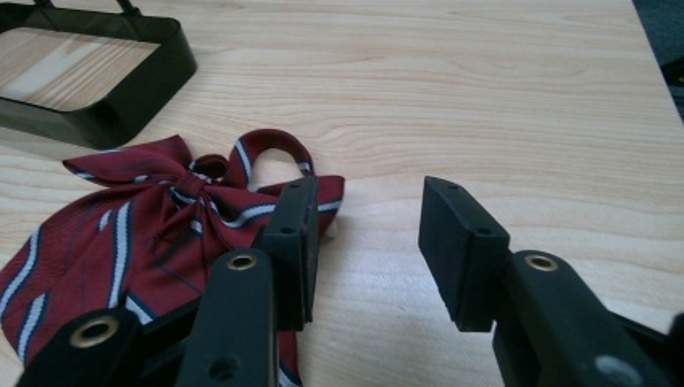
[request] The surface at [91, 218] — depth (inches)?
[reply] 6in
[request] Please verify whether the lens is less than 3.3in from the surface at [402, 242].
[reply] No
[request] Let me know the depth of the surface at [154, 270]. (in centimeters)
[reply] 14cm
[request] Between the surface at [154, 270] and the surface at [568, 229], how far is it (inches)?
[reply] 7in
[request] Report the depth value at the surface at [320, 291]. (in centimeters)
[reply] 15cm
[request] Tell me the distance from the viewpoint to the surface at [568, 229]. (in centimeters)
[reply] 15cm
